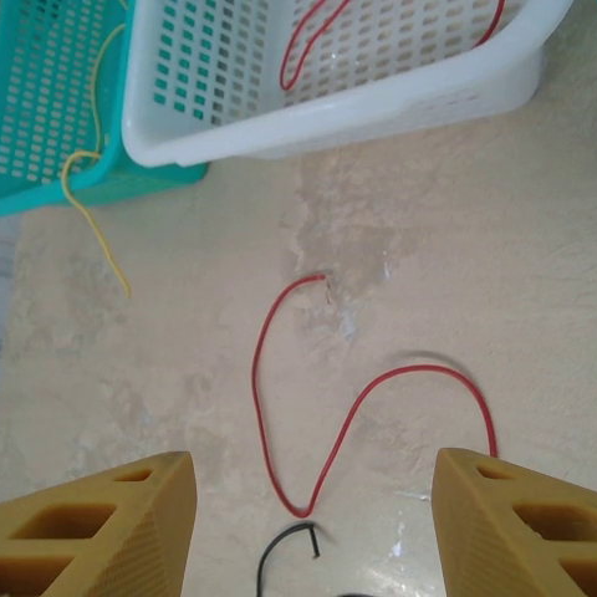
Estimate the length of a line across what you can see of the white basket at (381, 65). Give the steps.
Real span: about 24.4 cm
Edges: (127, 83), (537, 83)
Span in pixels = 537 - 127 = 410 px
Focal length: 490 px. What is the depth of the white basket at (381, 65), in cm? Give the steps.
Distance = focal length * real span / span in pixels = 490 * 24.4 / 410 = 29.2 cm
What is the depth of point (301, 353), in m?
0.336
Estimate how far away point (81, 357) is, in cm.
51.1
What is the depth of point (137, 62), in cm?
31.5
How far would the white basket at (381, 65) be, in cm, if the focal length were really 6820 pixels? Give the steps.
Distance = focal length * real span / span in pixels = 6820 * 24.4 / 410 = 405.9 cm
